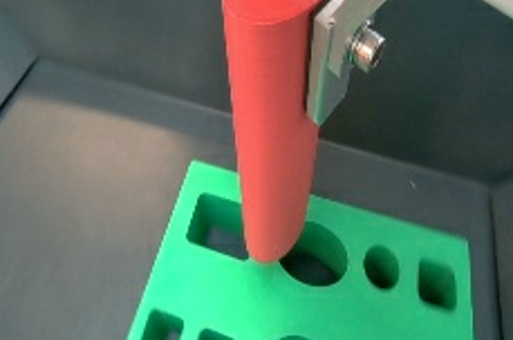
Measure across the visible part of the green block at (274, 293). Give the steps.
Actual span ≈ 23.6 cm
Edges: (146, 293), (469, 293)
Apparent span = 469 − 146 = 323 px
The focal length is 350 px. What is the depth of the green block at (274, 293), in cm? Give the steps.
Distance from the camera = focal length × actual span ÷ apparent span = 350 × 23.6 ÷ 323 = 25.6 cm
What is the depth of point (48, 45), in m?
0.423
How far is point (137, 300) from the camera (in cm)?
30.4
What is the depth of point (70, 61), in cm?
42.8
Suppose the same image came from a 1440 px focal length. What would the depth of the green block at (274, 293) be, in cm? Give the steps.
Distance from the camera = focal length × actual span ÷ apparent span = 1440 × 23.6 ÷ 323 = 105.2 cm
